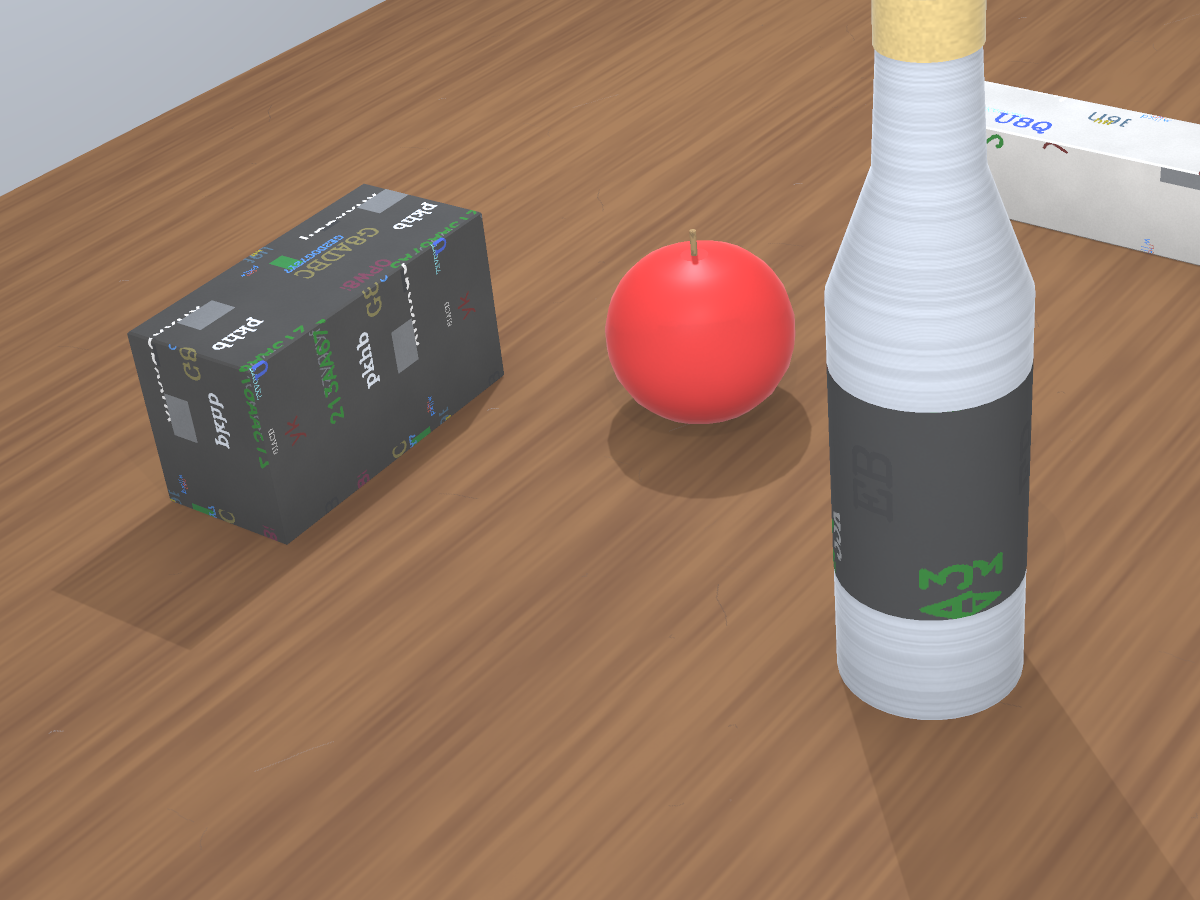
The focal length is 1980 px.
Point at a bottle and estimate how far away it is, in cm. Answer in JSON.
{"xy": [929, 386], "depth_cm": 55.5}
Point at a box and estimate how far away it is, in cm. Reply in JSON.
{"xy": [319, 359], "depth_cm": 72.1}
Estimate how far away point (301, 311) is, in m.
0.724
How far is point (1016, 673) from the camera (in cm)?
63.0
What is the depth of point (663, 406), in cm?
75.2
